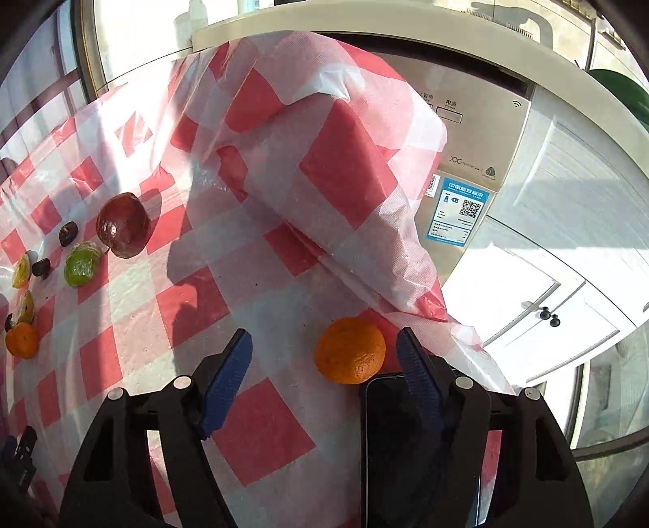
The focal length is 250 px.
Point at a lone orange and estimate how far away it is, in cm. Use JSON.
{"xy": [349, 351], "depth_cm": 13.1}
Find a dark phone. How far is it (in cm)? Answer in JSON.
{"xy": [389, 446], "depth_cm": 11.3}
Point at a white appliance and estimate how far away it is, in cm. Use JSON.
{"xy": [478, 133], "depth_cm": 21.6}
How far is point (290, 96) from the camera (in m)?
0.113
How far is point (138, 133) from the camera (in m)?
0.256
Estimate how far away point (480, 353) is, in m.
0.134
